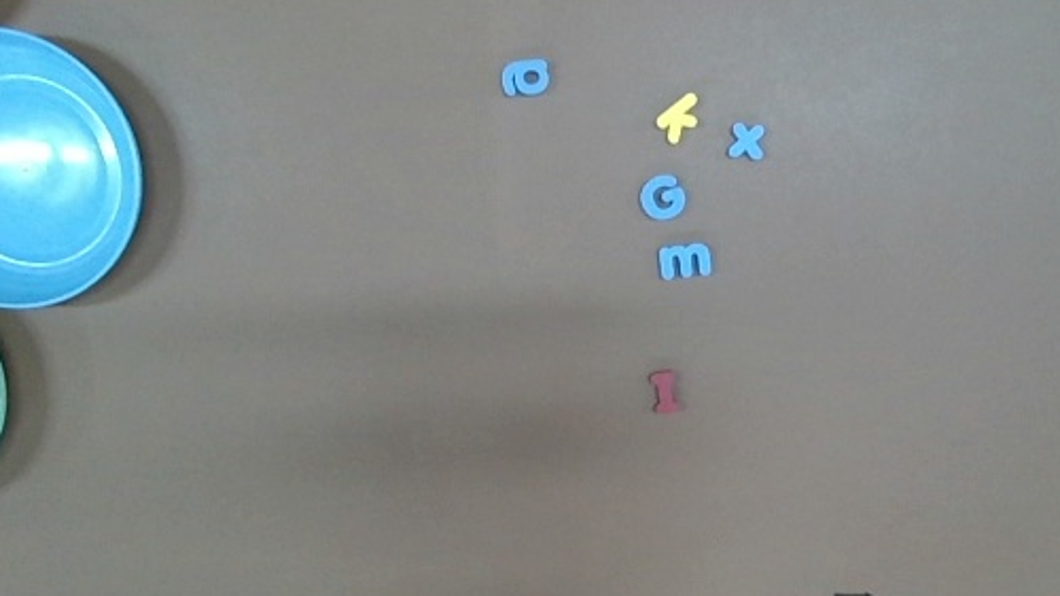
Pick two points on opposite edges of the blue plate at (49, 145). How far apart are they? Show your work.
Actual size ~ 18.5 cm
Opposite edges: (51, 45), (51, 304)
Apparent size = 304 - 45 = 259 px
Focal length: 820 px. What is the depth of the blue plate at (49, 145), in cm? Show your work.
Distance = focal length * actual size / apparent size = 820 * 18.5 / 259 = 58.6 cm
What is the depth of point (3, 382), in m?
0.621
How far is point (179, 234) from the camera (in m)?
0.612
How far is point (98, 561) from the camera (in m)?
0.656
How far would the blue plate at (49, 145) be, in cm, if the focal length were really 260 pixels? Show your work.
Distance = focal length * actual size / apparent size = 260 * 18.5 / 259 = 18.6 cm
